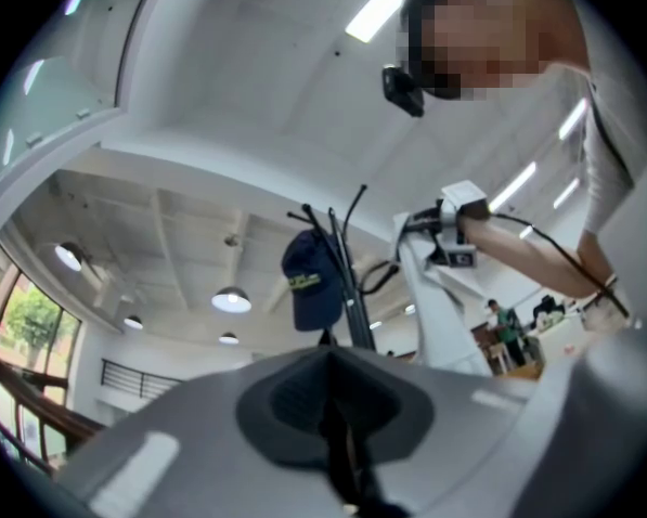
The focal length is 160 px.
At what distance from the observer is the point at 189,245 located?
2830 mm

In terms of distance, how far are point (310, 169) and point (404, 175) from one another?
5.958 feet

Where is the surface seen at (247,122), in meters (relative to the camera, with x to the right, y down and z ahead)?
(-0.923, -1.657, 1.565)

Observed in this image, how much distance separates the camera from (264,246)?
126.41 inches

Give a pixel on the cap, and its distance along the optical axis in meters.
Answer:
(310,279), 0.344 meters

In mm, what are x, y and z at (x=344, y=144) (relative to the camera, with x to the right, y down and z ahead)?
(286, -1643, 2069)

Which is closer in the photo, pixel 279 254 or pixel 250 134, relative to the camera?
pixel 250 134

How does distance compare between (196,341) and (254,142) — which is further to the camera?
(196,341)

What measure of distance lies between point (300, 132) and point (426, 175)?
2206 mm

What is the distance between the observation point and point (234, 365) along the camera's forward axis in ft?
13.485

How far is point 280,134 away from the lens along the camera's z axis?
177.4 cm

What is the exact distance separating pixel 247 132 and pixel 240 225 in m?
1.493

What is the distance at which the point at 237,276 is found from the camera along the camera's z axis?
12.400 feet

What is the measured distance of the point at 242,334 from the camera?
185.12 inches

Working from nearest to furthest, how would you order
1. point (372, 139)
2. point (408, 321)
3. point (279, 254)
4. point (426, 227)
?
point (426, 227) → point (372, 139) → point (279, 254) → point (408, 321)

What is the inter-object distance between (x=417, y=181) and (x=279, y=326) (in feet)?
19.342

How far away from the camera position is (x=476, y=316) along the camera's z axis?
3.913m

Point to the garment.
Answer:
[440, 314]

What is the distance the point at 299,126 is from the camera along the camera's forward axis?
181.1 cm
